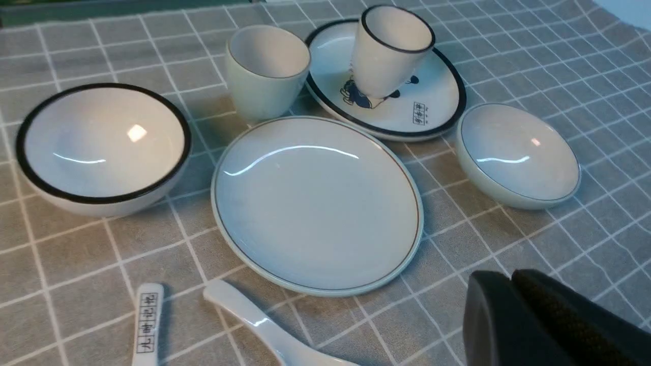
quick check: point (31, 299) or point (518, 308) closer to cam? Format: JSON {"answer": "point (518, 308)"}
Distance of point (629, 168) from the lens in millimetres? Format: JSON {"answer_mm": 552}
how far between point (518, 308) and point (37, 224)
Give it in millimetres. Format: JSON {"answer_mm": 345}
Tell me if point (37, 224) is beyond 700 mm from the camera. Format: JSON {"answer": false}
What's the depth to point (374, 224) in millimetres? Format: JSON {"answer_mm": 398}
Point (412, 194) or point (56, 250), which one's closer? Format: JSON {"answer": "point (56, 250)"}
